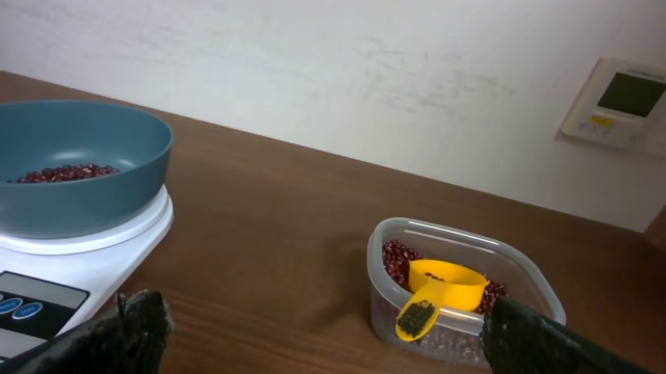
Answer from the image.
My fingers vs the yellow scoop located at <447, 285>: how far apart, left to right, in cm?
In the left-right direction, the yellow scoop located at <447, 285> is displaced from the claw by 9.3 cm to the right.
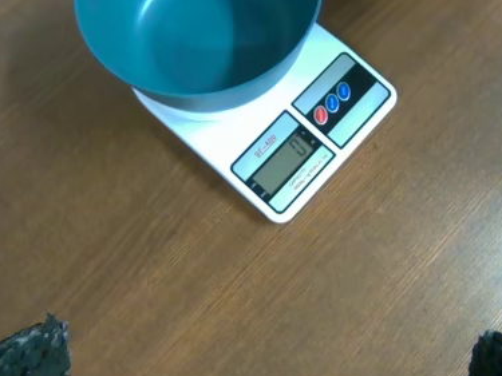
My fingers vs the white scale located at <277, 142>: how far apart, left to right, in cm?
In the left-right direction, the white scale located at <277, 142> is displaced from the claw by 0.1 cm to the right.
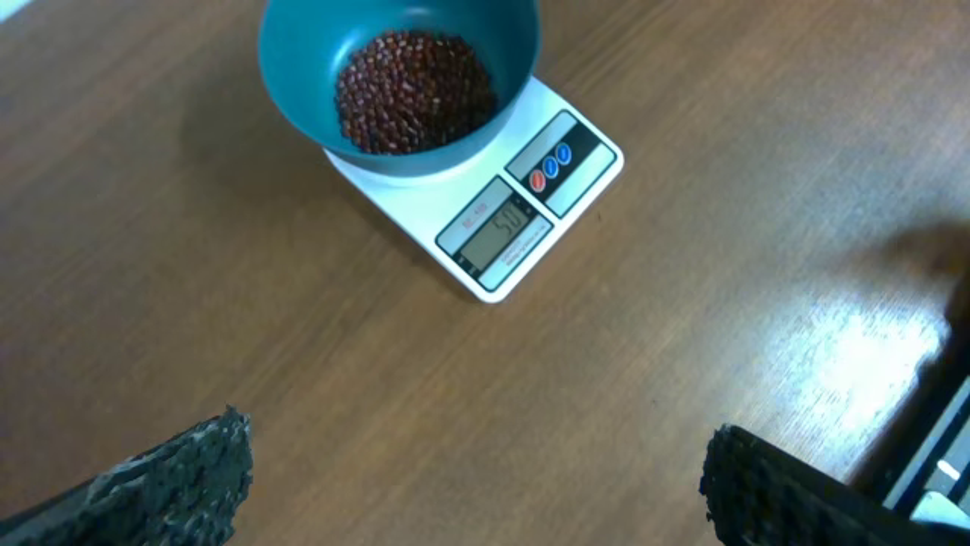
My fingers vs the bowl located at <314, 31>: how far apart, left to right, in cm?
In the left-right direction, the bowl located at <314, 31> is displaced from the claw by 11.6 cm to the left.
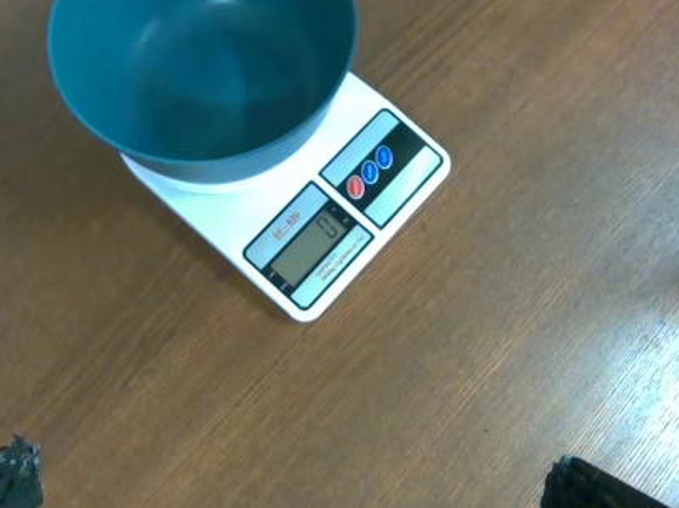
My fingers vs the white scale located at <301, 221>: how far apart, left to right, in cm?
In the left-right direction, the white scale located at <301, 221> is displaced from the claw by 0.1 cm to the right.
